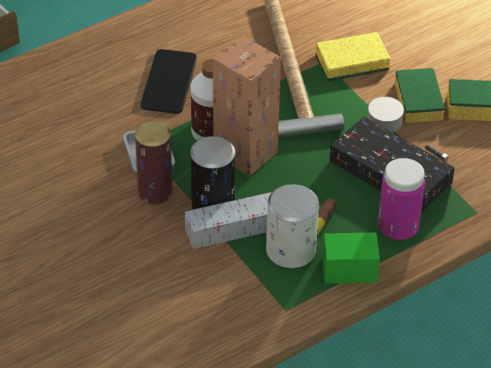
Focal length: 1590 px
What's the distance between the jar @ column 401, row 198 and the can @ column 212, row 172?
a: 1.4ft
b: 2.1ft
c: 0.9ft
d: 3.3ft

c: 0.9ft

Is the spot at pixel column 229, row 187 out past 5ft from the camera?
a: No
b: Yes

b: Yes

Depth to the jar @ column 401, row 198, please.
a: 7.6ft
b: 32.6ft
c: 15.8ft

a: 7.6ft

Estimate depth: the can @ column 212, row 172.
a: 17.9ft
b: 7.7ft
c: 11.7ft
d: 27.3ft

b: 7.7ft

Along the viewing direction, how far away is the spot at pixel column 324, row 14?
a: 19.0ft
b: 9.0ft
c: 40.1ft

b: 9.0ft

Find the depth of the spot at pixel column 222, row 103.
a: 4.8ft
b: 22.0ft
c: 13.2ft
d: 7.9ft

d: 7.9ft

